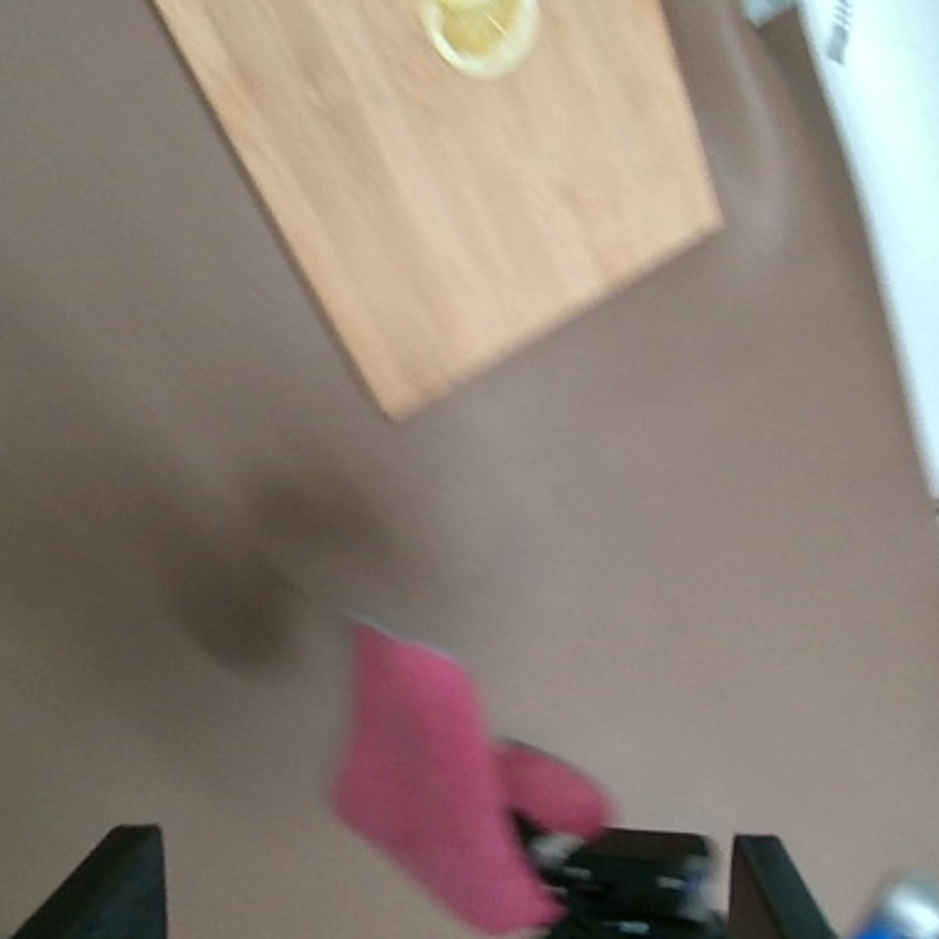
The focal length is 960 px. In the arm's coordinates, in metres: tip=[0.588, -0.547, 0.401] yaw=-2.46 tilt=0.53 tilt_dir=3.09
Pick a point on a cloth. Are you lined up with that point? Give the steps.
Cloth: at (423, 772)
Where the gripper would land: (180, 350)
Gap right in the picture ≈ 0.056 m
Gap up in the picture ≈ -0.145 m
Picture right, in the arm's axes = (cos(yaw), sin(yaw)) = (cos(-2.46), sin(-2.46)) = (-0.777, -0.630)
Picture up, in the arm's axes = (-sin(yaw), cos(yaw)) = (0.630, -0.777)
Move = gap right · picture right + gap up · picture up = 0.056 · (-0.777, -0.630) + (-0.145) · (0.630, -0.777) = (-0.135, 0.077) m
Target = tip + move = (0.588, -0.547) + (-0.135, 0.077) = (0.453, -0.470) m
Length of the move = √((-0.135)² + 0.077²) = 0.155 m
Lined up (within 0.02 m)? 0.155 ≥ 0.02, so no
